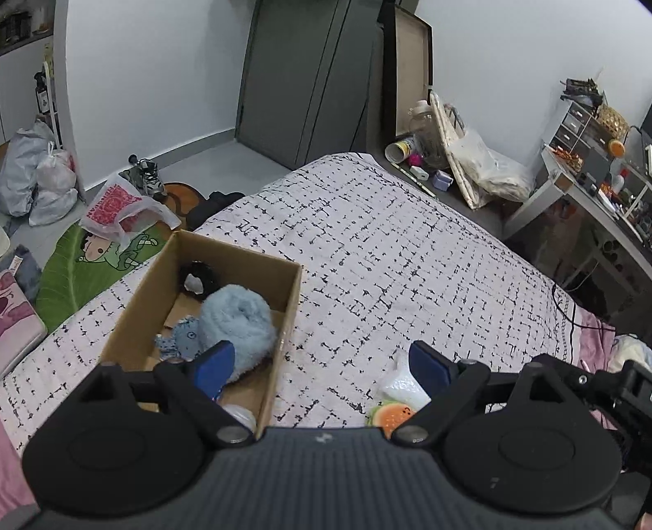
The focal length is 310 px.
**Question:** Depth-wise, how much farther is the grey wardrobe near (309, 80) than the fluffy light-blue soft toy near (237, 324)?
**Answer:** The additional distance from the camera to the grey wardrobe near (309, 80), beyond the fluffy light-blue soft toy near (237, 324), is 91.4 centimetres.

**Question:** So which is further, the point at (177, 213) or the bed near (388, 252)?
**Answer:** When the point at (177, 213) and the bed near (388, 252) are compared by camera distance, the farther is the point at (177, 213).

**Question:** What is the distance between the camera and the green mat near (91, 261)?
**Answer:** The camera depth at the green mat near (91, 261) is 84.6 centimetres.

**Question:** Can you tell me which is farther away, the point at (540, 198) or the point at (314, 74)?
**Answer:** Comparing the point at (314, 74) and the point at (540, 198), the more distant object is the point at (314, 74).

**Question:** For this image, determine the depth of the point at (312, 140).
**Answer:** The camera's distance to the point at (312, 140) comes out to 137.3 centimetres.

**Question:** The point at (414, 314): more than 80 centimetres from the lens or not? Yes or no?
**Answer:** no

